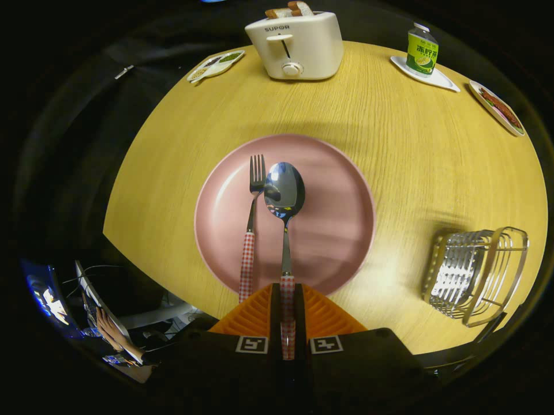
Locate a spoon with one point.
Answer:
(285, 201)

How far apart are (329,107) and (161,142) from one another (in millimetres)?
329

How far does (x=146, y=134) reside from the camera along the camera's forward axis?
359 millimetres

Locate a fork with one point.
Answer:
(253, 218)

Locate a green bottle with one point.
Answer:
(422, 51)

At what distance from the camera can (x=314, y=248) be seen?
19.4 centimetres

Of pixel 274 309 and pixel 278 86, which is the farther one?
pixel 278 86

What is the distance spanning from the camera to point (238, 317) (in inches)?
3.53

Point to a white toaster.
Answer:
(296, 45)

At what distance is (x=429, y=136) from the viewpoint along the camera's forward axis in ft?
0.608

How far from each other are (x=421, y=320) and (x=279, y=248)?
0.214 meters

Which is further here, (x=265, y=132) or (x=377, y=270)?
(x=265, y=132)

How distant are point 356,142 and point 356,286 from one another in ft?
0.651

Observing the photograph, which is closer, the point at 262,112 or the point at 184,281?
the point at 184,281

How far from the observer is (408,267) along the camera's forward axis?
163 millimetres

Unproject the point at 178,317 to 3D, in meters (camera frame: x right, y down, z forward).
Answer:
(-0.854, 1.035, 1.155)

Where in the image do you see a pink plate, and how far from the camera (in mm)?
[331,230], 193 mm

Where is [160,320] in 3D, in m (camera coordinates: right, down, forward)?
(-0.763, 0.801, 0.806)

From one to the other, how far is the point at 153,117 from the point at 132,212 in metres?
0.307

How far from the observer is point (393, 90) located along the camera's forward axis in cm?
21.5

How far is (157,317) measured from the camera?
2.594ft

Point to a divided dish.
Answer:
(215, 64)

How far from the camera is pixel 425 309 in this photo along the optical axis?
0.459ft
